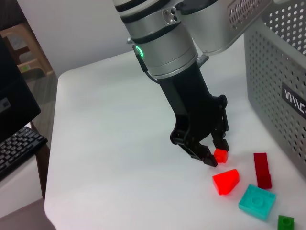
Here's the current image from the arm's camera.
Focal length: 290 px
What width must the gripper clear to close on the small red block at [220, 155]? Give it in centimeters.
1.7 centimeters
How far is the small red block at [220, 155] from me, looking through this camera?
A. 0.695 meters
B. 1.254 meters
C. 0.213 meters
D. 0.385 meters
D
